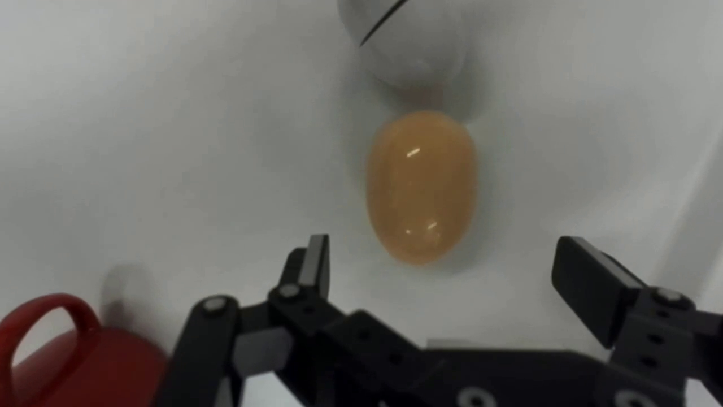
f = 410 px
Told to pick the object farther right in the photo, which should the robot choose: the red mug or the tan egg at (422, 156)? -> The tan egg.
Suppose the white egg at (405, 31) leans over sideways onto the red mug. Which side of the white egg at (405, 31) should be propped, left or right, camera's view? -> Left.
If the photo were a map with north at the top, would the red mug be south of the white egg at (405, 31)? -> Yes.
